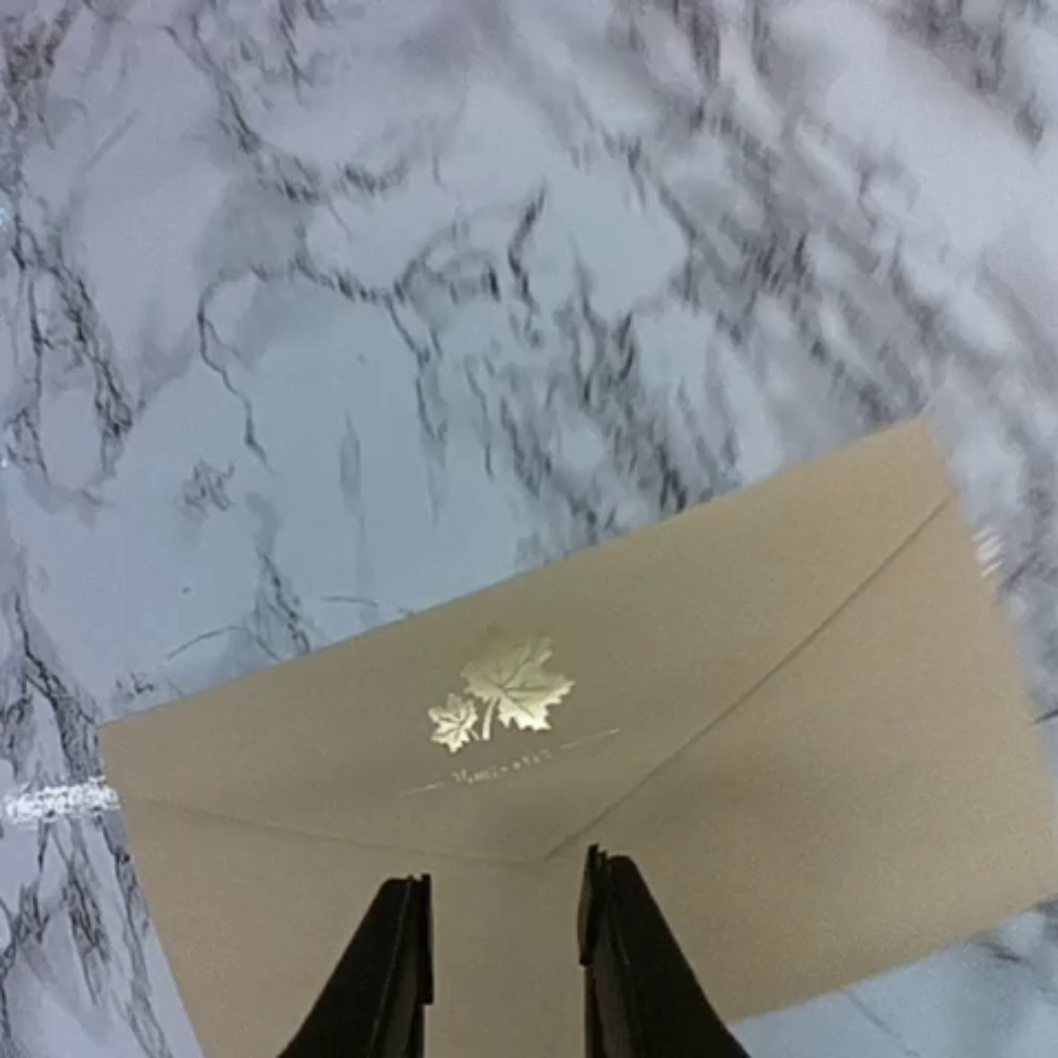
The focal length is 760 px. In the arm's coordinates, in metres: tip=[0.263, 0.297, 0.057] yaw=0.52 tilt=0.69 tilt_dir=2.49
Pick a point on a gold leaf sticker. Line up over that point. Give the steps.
Gold leaf sticker: pixel (512, 688)
Going straight down, the gripper lands at: (573, 817)
Error right in the image ≈ -0.013 m
Error up in the image ≈ 0.027 m
Image right, in the arm's axes = (cos(yaw), sin(yaw)) = (cos(0.52), sin(0.52)) = (0.868, 0.497)
Image up, in the arm's axes = (-sin(yaw), cos(yaw)) = (-0.497, 0.868)
Move = error right × image right + error up × image up = -0.013 × (0.868, 0.497) + 0.027 × (-0.497, 0.868) = (-0.025, 0.017) m
Target = tip + move = (0.263, 0.297) + (-0.025, 0.017) = (0.238, 0.314) m
Distance to move = √((-0.025)² + 0.017²) = 0.030 m
Lined up before moving (within 0.02 m)? 0.030 ≥ 0.02, so no
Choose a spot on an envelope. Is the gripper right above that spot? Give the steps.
Envelope: pixel (757, 695)
Going straight down, the gripper lands at: (573, 817)
Error right in the image ≈ 0.038 m
Error up in the image ≈ 0.024 m
Image right, in the arm's axes = (cos(yaw), sin(yaw)) = (cos(0.52), sin(0.52)) = (0.868, 0.497)
Image up, in the arm's axes = (-sin(yaw), cos(yaw)) = (-0.497, 0.868)
Move = error right × image right + error up × image up = 0.038 × (0.868, 0.497) + 0.024 × (-0.497, 0.868) = (0.021, 0.040) m
Target = tip + move = (0.263, 0.297) + (0.021, 0.040) = (0.284, 0.337) m
Distance to move = √(0.021² + 0.040²) = 0.045 m
Lined up (within 0.02 m)? 0.045 ≥ 0.02, so no
